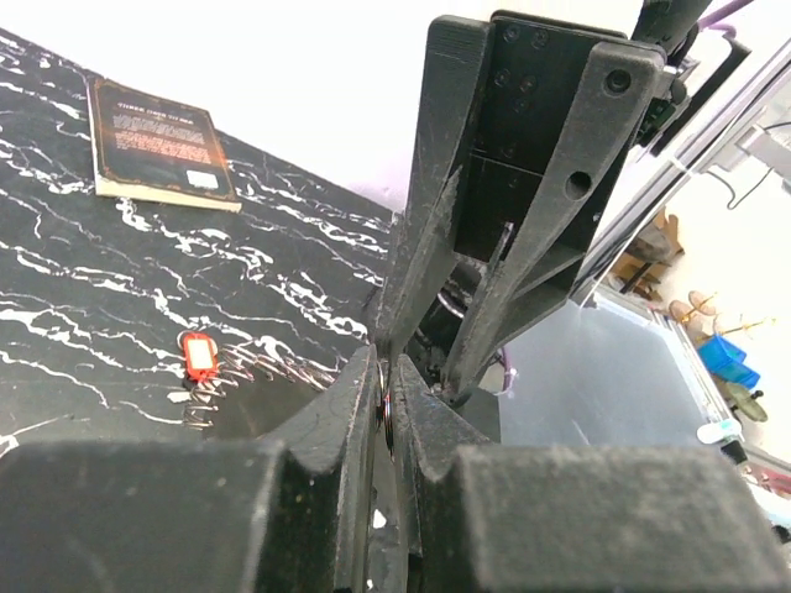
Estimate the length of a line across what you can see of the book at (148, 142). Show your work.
True size ≈ 14.4 cm
Edges: (91, 136), (223, 151)
Size in pixels = √((223 − 91)² + (151 − 136)²) = 133 px
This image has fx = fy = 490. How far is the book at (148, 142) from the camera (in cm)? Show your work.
Distance = focal length × true size ÷ size in pixels = 490 × 14.4 ÷ 133 = 53.1 cm
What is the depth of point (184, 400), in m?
0.363
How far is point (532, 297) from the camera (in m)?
0.203
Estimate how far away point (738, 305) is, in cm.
230.8
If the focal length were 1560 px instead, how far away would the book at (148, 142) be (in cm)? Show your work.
Distance = focal length × true size ÷ size in pixels = 1560 × 14.4 ÷ 133 = 168.9 cm
